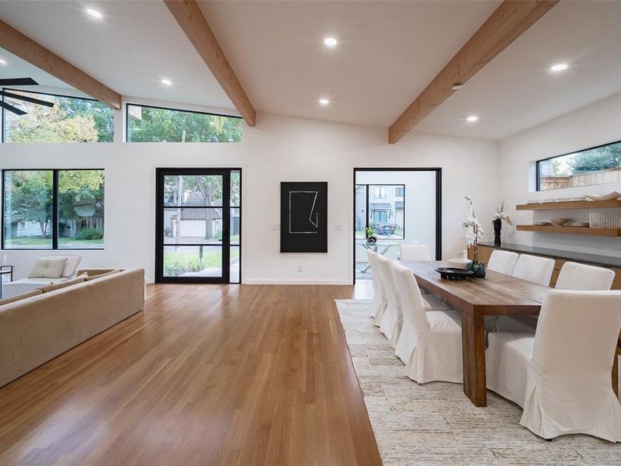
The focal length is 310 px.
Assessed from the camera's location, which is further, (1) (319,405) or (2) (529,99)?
(2) (529,99)

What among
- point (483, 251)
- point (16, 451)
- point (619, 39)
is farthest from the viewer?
point (483, 251)

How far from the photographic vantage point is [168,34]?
368 centimetres

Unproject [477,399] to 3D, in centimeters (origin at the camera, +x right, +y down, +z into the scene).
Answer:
(110, 109, 202)

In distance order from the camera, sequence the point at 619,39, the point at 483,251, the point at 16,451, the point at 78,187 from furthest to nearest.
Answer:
the point at 78,187, the point at 483,251, the point at 619,39, the point at 16,451

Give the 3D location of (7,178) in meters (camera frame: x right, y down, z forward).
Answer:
(-6.14, -1.11, 6.44)

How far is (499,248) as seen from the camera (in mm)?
4881

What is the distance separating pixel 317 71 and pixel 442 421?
3879mm

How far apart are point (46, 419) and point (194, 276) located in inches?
170

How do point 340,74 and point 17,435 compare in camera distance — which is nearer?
point 17,435

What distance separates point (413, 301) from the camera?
2372mm

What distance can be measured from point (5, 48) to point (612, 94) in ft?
24.8

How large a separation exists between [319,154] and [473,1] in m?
3.81

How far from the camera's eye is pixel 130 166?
622 cm

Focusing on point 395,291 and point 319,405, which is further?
point 395,291

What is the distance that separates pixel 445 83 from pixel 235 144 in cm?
400

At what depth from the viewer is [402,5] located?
256 centimetres

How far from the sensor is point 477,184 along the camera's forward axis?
19.7 ft

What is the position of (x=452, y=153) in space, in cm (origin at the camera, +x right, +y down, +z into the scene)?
(278, -156, 601)

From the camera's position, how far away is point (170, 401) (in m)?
2.16

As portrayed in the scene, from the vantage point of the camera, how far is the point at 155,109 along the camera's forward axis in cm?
639

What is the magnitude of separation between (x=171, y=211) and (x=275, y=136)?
2547 millimetres

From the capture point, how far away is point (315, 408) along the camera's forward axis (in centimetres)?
205
